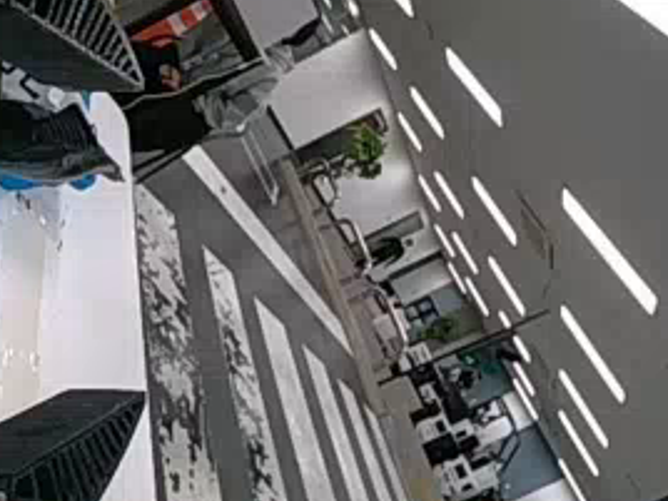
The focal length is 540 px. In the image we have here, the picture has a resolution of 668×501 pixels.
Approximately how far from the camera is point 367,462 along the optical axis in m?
5.00

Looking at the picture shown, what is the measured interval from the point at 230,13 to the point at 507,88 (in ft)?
12.19

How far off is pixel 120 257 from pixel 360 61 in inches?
295.09

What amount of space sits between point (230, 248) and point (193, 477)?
7.000 ft

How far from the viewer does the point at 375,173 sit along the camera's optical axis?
788.7 centimetres

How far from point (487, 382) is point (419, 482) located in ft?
8.91

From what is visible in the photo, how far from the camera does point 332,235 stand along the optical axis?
320.16 inches

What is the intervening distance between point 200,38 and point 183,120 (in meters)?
0.55

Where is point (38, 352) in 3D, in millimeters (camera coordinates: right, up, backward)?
(-254, -88, -468)

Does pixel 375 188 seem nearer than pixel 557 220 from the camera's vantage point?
No

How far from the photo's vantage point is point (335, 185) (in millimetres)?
7991

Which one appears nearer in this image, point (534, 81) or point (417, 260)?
point (534, 81)

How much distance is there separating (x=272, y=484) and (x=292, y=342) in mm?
1694

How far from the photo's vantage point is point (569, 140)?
4210 mm

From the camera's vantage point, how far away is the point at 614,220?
4.11m

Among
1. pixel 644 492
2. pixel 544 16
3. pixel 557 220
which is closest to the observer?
pixel 544 16

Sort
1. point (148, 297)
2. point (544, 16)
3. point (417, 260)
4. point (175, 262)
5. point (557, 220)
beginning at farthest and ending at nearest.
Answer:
point (417, 260)
point (557, 220)
point (544, 16)
point (175, 262)
point (148, 297)

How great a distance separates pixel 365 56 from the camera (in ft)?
24.98

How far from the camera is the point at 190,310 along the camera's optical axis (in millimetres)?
2809

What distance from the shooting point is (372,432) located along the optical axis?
5.87m

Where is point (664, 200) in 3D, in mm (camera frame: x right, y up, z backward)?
(2065, 313, -3335)

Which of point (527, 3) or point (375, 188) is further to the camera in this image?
point (375, 188)

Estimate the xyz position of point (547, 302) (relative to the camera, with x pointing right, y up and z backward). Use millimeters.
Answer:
(2647, -649, -6700)
